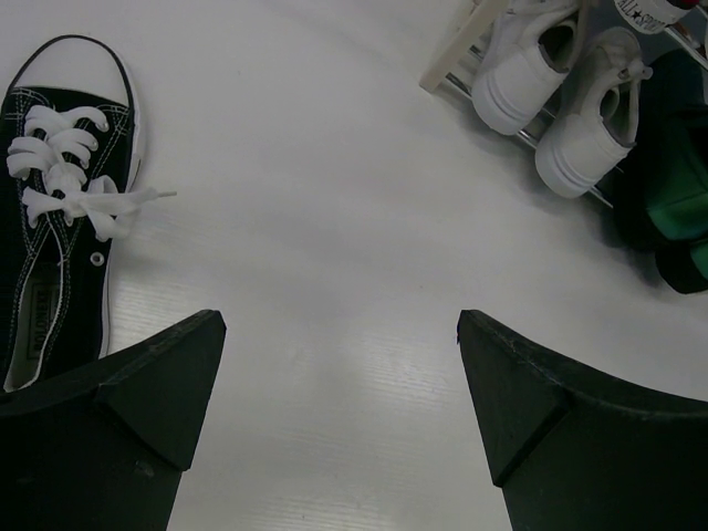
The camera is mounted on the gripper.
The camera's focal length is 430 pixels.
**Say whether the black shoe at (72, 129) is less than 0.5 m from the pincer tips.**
Yes

